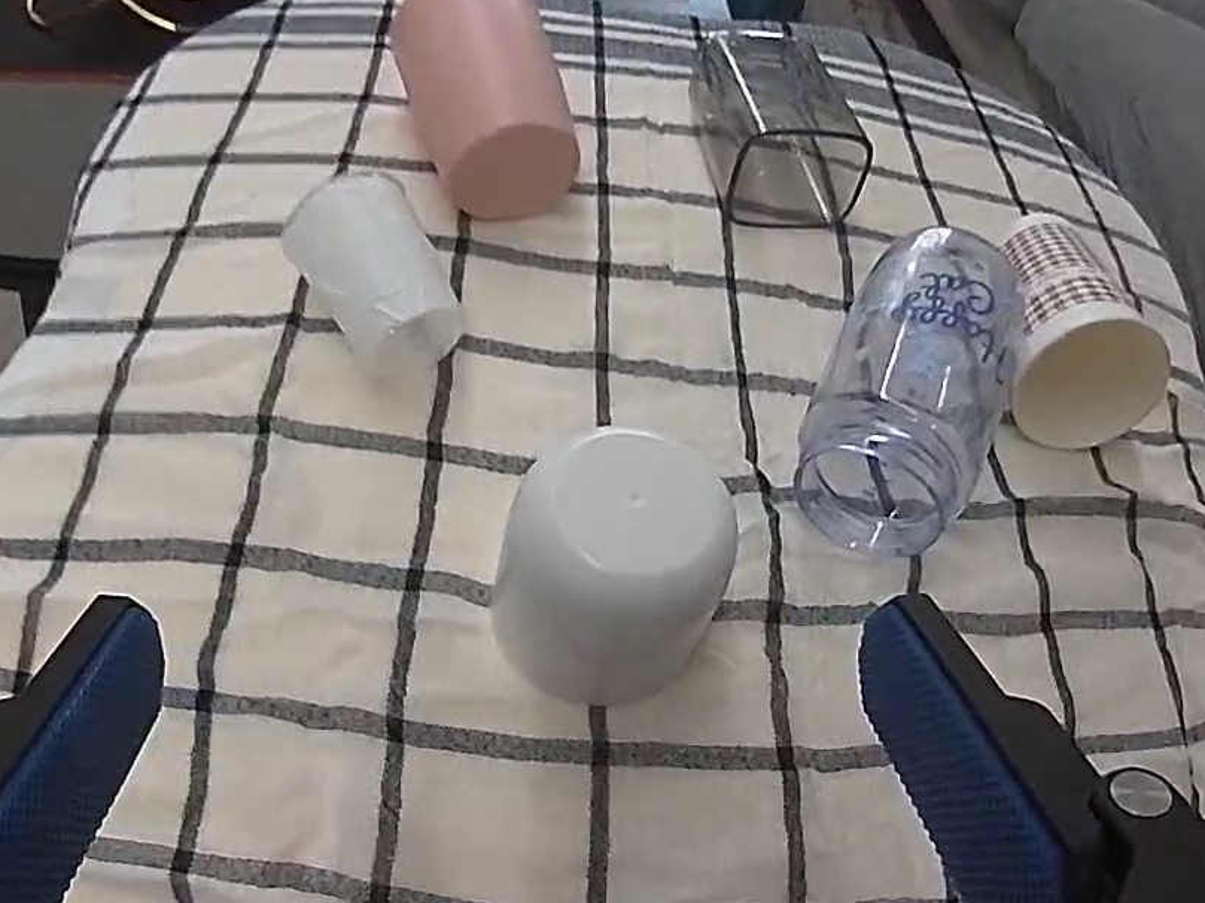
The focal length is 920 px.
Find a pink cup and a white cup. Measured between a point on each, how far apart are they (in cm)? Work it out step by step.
Pink cup: at (486, 96), depth ≈ 36.6 cm
White cup: at (615, 568), depth ≈ 22.5 cm
Gap across the image ≈ 16.4 cm
Depth gap = 36.6 - 22.5 = 14.1 cm
Straight-line distance = sqrt(gap across the image^2 + depth gap^2) = sqrt(16.4^2 + 14.1^2) = 21.6 cm
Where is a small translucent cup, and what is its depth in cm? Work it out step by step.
Location: (374, 274)
Edges: (319, 186), (436, 364)
Size in pixels = sqrt((436 - 319)^2 + (364 - 186)^2) = 213 px
Real size ≈ 7.8 cm
Distance from the camera = focal length * real size / size in pixels = 920 * 7.8 / 213 = 33.7 cm
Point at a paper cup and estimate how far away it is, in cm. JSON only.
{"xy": [1082, 334], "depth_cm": 30.7}
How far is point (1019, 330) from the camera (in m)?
0.311
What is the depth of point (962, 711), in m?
0.081
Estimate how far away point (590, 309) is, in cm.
37.2
